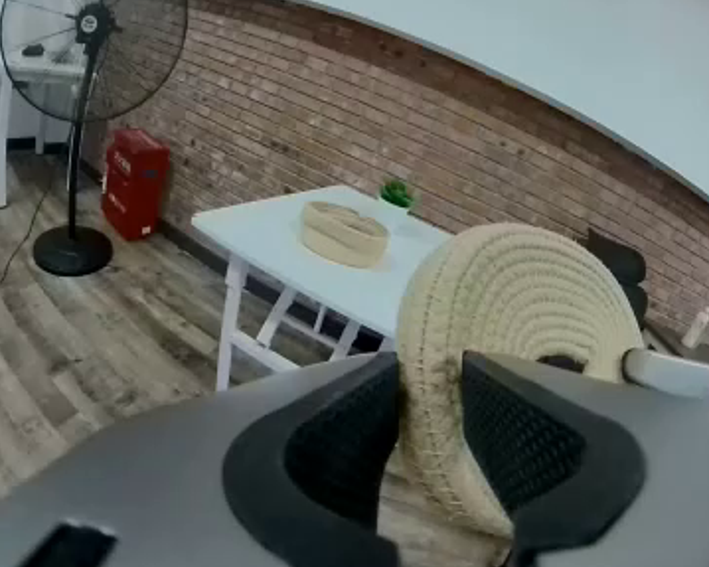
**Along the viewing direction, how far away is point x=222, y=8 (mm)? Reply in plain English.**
Point x=222, y=8 appears at a camera distance of 1136 mm.

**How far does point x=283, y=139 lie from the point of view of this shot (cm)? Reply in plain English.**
The distance between the lens and point x=283, y=139 is 130.3 cm.

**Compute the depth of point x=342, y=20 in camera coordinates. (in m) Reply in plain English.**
Looking through the camera, point x=342, y=20 is about 1.001 m away.

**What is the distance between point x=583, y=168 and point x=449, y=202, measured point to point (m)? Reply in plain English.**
distance from point x=583, y=168 to point x=449, y=202 is roughly 0.614 m

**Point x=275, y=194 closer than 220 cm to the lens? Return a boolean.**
true

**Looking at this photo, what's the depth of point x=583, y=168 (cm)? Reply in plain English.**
In this image, the depth of point x=583, y=168 is roughly 94.1 cm.

